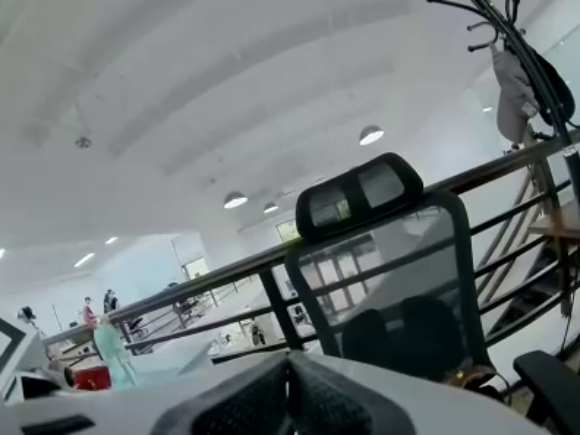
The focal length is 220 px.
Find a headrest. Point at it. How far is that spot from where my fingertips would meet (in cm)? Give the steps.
Where the fingertips would meet: pixel (273, 348), depth ≈ 10.7 cm
Headrest: pixel (381, 186), depth ≈ 55.8 cm
Ahead = object depth - fingertip depth = 55.8 - 10.7 = 45.1 cm
Right of the fingertips ≈ 26.1 cm
Down from the fingertips ≈ -21.1 cm
Distance = sqrt(ahead^2 + right^2 + down^2) = sqrt(45.1^2 + 26.1^2 + (-21.1)^2) = 56.2 cm
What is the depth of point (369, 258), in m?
0.57
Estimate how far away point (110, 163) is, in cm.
315.4
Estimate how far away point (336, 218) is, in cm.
61.6
